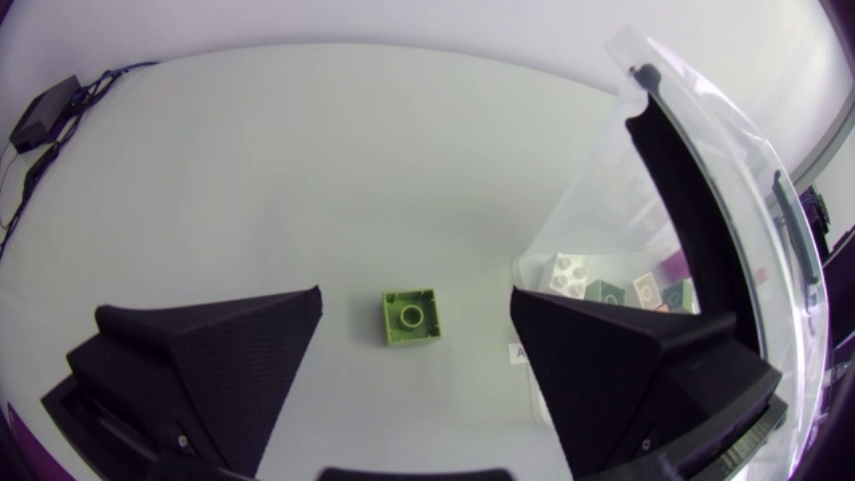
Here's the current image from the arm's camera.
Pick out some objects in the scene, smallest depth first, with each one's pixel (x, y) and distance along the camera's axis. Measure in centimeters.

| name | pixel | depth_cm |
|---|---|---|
| green toy block | [412, 315] | 17.4 |
| green toy block | [603, 291] | 19.0 |

